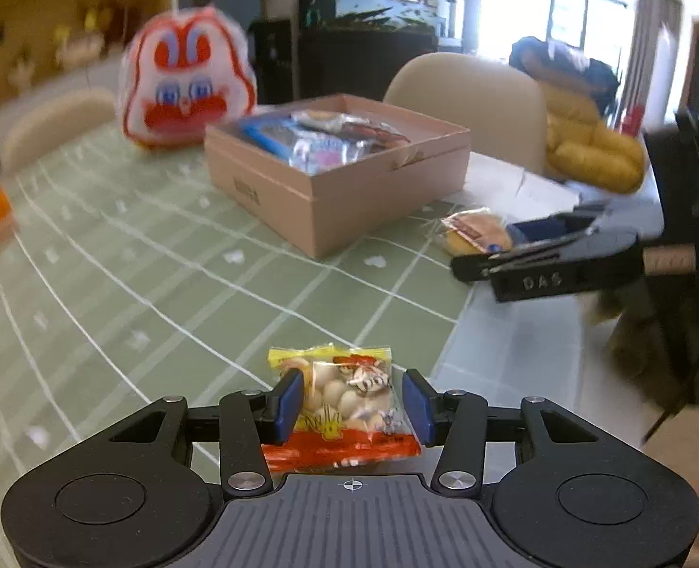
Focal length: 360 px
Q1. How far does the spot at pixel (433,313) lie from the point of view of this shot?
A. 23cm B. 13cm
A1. A

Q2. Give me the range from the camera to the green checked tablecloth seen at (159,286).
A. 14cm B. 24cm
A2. B

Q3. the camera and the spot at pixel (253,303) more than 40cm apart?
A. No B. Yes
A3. A

